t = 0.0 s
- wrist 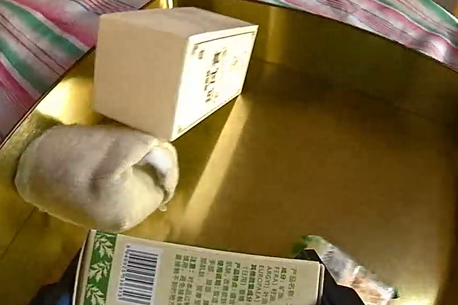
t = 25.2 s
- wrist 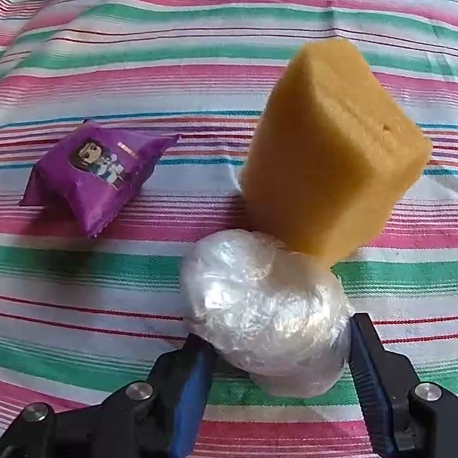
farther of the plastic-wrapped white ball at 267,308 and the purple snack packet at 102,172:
The purple snack packet.
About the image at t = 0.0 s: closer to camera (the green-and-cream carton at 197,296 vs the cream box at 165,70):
The green-and-cream carton.
